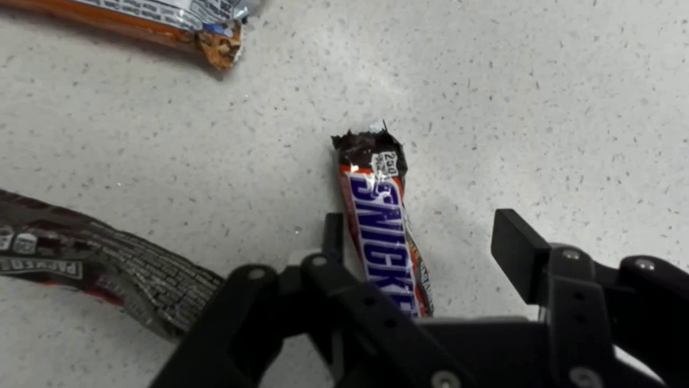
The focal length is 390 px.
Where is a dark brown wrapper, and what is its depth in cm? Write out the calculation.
Pixel: (107, 258)
Edges: (89, 293), (114, 228)
Size in the image = sqrt((114 - 89)**2 + (293 - 228)**2) = 70 px
Real size ~ 2.7 cm
Distance = focal length * real size / size in the image = 390 * 2.7 / 70 = 15.0 cm
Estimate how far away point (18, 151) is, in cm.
17.1
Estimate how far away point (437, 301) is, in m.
0.186
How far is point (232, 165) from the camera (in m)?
0.178
